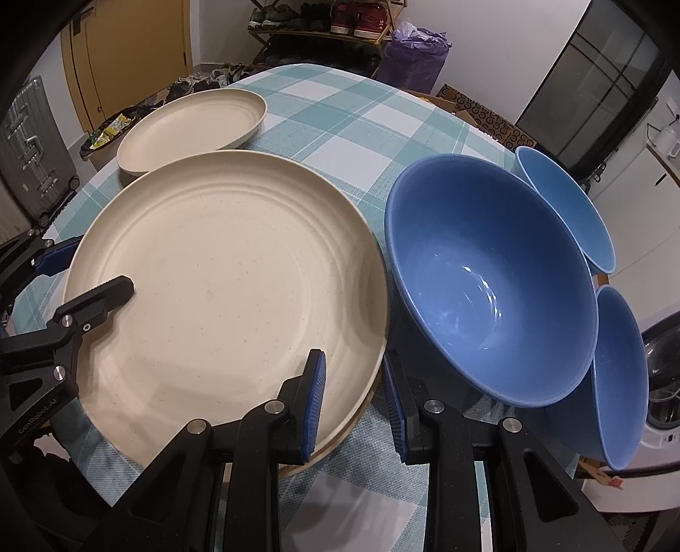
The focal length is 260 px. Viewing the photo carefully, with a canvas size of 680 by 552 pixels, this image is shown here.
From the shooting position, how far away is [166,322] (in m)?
0.121

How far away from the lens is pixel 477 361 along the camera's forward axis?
0.550 ft

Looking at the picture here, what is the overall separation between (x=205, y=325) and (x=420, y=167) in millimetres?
155

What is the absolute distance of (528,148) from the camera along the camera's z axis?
21.3 centimetres

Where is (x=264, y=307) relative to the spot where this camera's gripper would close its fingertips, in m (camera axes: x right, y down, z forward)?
(-0.050, -0.029, 0.010)

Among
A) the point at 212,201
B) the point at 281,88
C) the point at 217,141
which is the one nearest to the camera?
the point at 212,201

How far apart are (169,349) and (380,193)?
0.222 m

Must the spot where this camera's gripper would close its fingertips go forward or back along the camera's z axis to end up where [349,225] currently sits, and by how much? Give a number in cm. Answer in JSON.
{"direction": "forward", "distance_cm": 2.7}

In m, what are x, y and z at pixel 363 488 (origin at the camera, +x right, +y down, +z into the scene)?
(0.007, 0.128, 0.136)

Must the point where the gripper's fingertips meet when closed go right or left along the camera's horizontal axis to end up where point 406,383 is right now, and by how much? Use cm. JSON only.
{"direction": "right", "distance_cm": 1.9}

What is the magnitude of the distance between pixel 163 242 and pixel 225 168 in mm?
66

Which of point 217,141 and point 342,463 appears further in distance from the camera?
point 217,141

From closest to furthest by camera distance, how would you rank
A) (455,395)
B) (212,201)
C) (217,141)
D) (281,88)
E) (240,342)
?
(240,342) < (212,201) < (455,395) < (217,141) < (281,88)

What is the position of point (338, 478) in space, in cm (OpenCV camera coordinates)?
(-0.9, 11.9, 13.7)

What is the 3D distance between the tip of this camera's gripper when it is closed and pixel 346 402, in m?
0.020

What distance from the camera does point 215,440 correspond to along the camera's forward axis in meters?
0.062

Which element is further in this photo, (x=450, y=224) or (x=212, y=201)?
(x=450, y=224)

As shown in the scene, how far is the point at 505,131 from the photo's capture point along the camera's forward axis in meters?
0.837

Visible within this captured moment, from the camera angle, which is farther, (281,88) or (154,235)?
(281,88)

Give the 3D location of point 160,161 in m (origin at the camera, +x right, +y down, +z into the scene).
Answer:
(-0.217, -0.150, 0.207)

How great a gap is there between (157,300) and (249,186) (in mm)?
98

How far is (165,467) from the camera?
0.144 ft

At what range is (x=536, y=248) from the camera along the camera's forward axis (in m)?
0.175

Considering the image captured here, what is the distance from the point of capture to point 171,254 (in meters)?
0.135

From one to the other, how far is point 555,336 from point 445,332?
87 millimetres

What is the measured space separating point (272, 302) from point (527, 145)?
127.4 cm

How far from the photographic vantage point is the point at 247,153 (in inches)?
5.92
